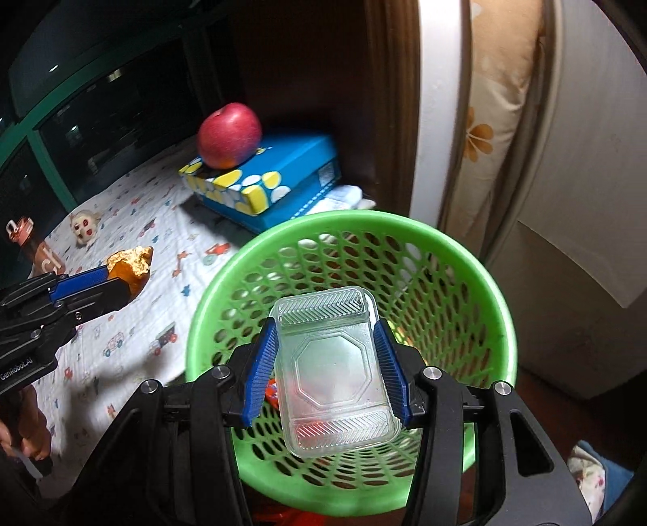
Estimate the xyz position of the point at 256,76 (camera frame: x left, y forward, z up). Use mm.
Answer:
(120, 331, 319)

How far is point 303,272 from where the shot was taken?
11.57 inches

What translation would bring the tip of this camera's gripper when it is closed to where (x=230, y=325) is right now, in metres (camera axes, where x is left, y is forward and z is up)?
(0.094, 0.097, -0.026)

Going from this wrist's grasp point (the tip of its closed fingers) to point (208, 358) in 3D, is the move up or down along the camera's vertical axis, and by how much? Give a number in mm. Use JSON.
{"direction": "down", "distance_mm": 47}

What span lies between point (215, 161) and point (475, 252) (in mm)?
806

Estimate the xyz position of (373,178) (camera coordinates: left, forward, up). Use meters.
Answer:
(-0.065, 0.326, 0.114)

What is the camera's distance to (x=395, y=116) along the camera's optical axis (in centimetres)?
25.8

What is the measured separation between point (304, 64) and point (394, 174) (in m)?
0.201

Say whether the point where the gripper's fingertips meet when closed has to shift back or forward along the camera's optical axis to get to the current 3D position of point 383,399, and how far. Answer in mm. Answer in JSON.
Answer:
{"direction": "back", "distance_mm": 20}

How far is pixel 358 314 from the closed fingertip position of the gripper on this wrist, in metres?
0.019

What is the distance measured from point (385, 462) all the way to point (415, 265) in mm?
204

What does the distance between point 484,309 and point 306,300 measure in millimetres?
156

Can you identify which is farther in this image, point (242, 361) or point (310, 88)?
point (310, 88)

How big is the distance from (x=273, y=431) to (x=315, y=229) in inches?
8.54

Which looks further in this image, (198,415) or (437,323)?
(437,323)

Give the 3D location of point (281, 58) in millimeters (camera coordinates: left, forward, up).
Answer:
(64, 270, 296)

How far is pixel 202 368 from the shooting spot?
17.1 centimetres

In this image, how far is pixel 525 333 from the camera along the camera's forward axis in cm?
52.8

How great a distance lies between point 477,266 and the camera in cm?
19.4

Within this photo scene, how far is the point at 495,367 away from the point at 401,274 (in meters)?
0.154

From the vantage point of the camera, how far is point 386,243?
260 mm

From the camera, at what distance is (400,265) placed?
0.270 metres

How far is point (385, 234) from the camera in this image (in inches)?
9.97

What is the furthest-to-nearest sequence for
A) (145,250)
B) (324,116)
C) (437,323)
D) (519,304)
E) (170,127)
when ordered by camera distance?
(170,127) → (519,304) → (324,116) → (437,323) → (145,250)

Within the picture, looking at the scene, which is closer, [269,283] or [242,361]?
[242,361]

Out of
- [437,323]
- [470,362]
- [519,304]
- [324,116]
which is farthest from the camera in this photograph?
[519,304]

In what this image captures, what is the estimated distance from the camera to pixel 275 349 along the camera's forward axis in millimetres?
111
